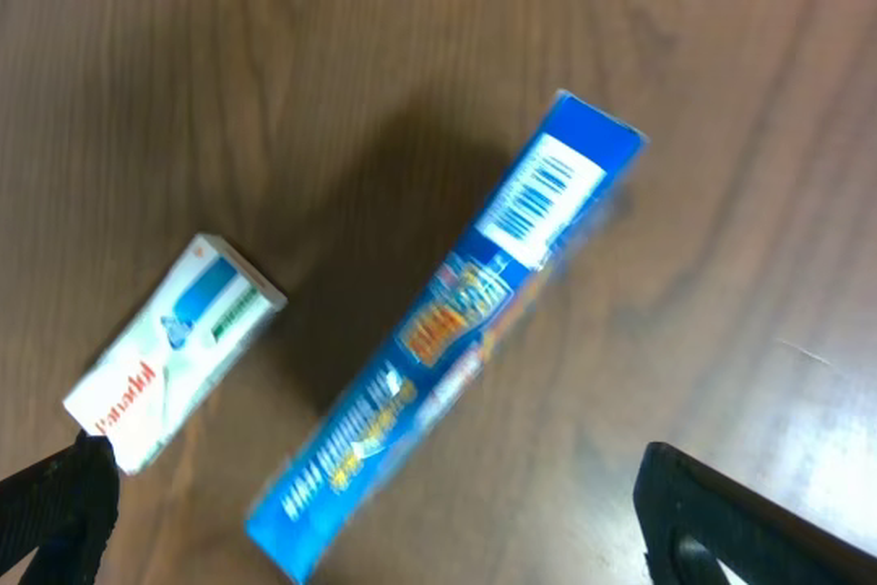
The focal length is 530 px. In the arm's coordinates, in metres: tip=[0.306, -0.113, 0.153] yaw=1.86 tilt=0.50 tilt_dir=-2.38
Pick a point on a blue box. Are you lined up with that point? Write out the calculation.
Blue box: at (452, 335)
Going straight down, the gripper lands at: (427, 412)
Error right in the image ≈ 0.007 m
Error up in the image ≈ 0.023 m
Image right, in the arm's axes = (cos(yaw), sin(yaw)) = (cos(1.86), sin(1.86)) = (-0.285, 0.958)
Image up, in the arm's axes = (-sin(yaw), cos(yaw)) = (-0.958, -0.285)
Move = error right × image right + error up × image up = 0.007 × (-0.285, 0.958) + 0.023 × (-0.958, -0.285) = (-0.024, 0.000) m
Target = tip + move = (0.306, -0.113) + (-0.024, 0.000) = (0.282, -0.113) m
Distance to move = √((-0.024)² + 0.000²) = 0.024 m
Lined up (within 0.02 m)? 0.024 ≥ 0.02, so no
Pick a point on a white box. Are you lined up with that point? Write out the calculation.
White box: at (177, 350)
Going straight down, the gripper lands at: (427, 412)
Error right in the image ≈ -0.135 m
Error up in the image ≈ 0.008 m
Image right, in the arm's axes = (cos(yaw), sin(yaw)) = (cos(1.86), sin(1.86)) = (-0.285, 0.958)
Image up, in the arm's axes = (-sin(yaw), cos(yaw)) = (-0.958, -0.285)
Move = error right × image right + error up × image up = -0.135 × (-0.285, 0.958) + 0.008 × (-0.958, -0.285) = (0.031, -0.132) m
Target = tip + move = (0.306, -0.113) + (0.031, -0.132) = (0.337, -0.245) m
Distance to move = √(0.031² + (-0.132)²) = 0.136 m
Lined up (within 0.02 m)? 0.136 ≥ 0.02, so no
